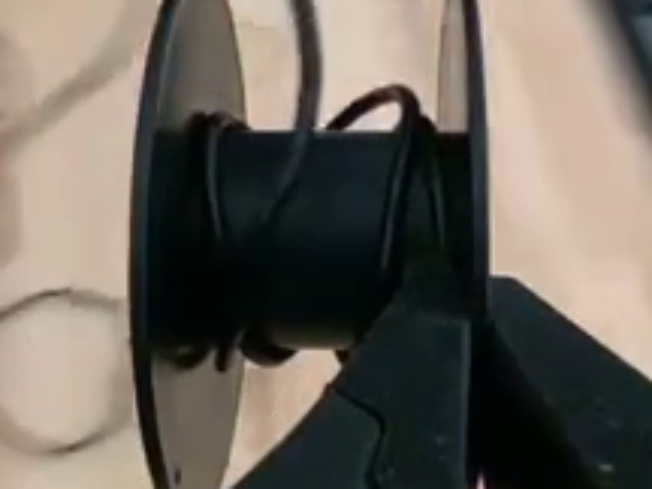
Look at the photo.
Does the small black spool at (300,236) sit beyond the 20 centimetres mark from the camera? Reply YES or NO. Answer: NO
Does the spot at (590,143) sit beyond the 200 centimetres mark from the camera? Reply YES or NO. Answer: NO
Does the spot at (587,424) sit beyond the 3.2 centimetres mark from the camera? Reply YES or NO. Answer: YES
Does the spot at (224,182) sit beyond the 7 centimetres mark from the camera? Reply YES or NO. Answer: YES
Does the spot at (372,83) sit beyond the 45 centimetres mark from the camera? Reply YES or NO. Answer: YES
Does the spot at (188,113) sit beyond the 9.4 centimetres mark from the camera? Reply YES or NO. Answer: YES
